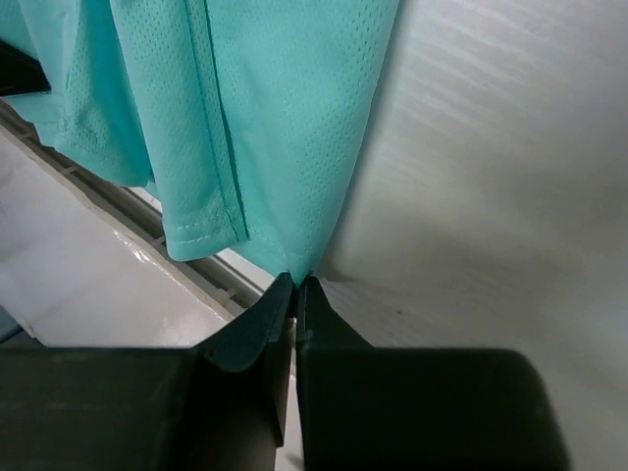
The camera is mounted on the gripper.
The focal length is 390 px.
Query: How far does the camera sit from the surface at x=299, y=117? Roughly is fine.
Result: about 11 centimetres
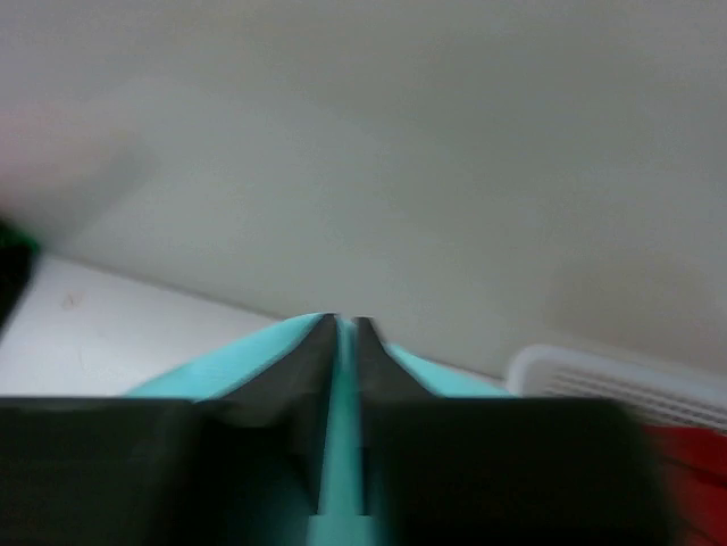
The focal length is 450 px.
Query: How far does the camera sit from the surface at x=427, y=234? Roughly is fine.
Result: about 34 centimetres
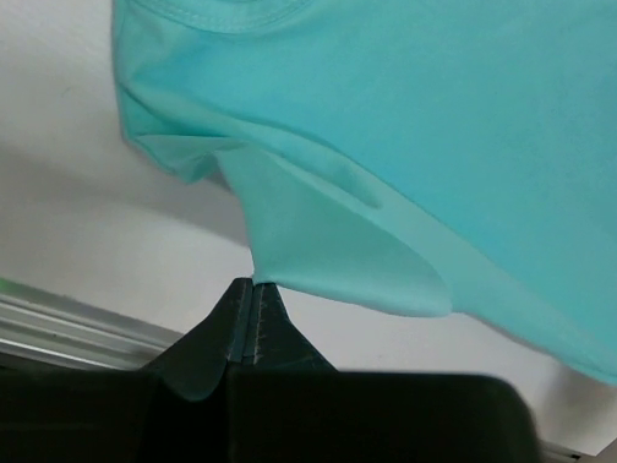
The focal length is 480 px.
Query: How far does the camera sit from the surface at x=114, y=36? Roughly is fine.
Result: about 22 centimetres
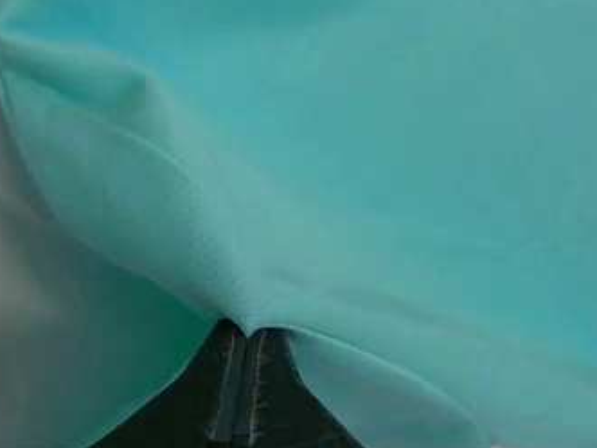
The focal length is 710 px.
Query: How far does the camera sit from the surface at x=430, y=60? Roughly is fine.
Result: about 25 centimetres
